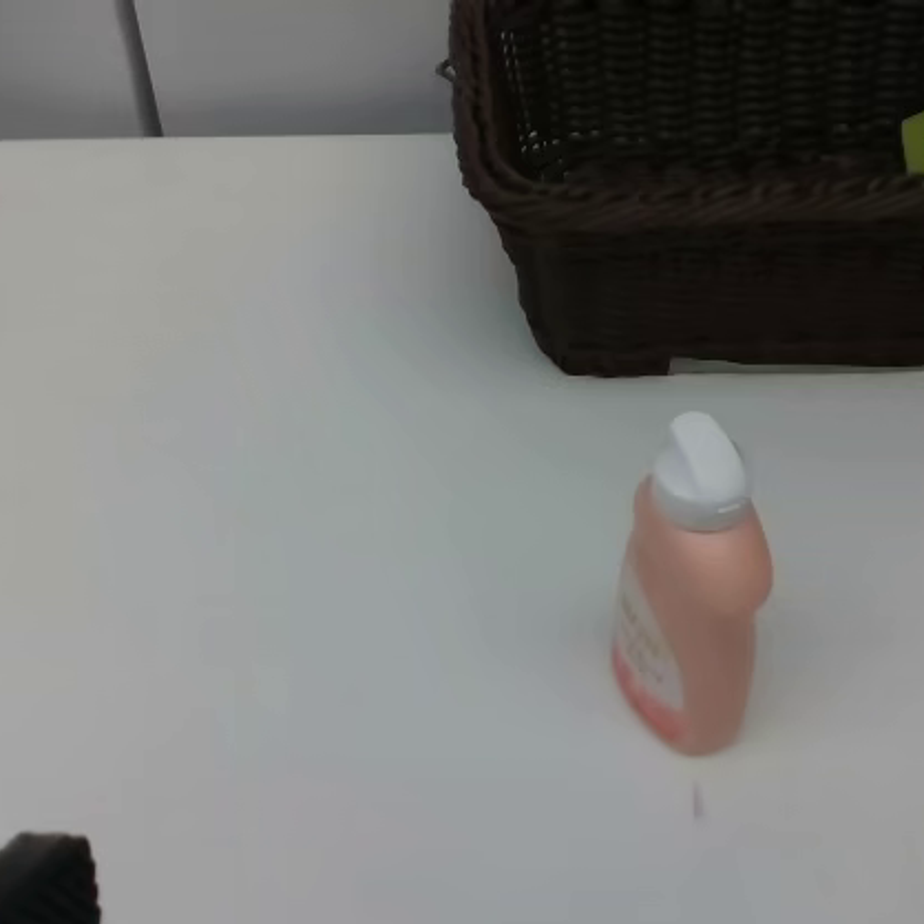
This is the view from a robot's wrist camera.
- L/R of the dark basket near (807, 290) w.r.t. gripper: Right.
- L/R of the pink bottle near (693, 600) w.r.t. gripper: Right.
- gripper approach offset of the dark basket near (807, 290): 39.7 cm.
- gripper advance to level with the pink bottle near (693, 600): 23.0 cm.
